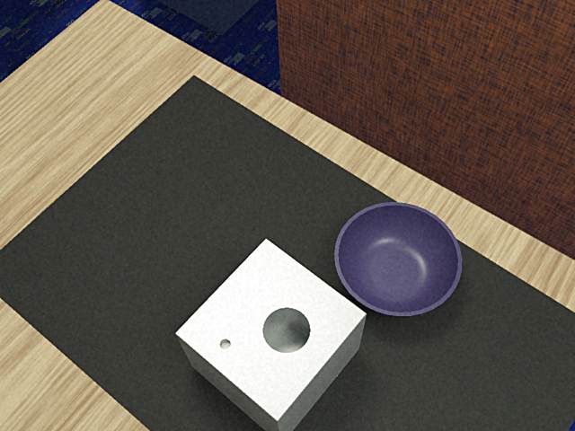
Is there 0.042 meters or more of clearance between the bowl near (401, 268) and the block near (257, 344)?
Nope
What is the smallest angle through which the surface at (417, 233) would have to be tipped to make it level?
Roughly 48 deg
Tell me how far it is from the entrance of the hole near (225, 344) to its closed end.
Roughly 0.007 meters
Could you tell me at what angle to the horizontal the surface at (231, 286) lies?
Roughly 0 deg
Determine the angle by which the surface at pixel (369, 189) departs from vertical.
Roughly 89 deg
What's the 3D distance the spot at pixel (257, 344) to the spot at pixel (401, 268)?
Roughly 0.155 meters
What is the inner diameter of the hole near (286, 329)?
Roughly 0.032 meters
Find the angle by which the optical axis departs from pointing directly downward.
Roughly 30 deg
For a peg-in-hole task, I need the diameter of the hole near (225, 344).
Roughly 0.007 meters
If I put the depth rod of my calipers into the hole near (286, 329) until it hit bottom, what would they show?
Roughly 0.043 meters
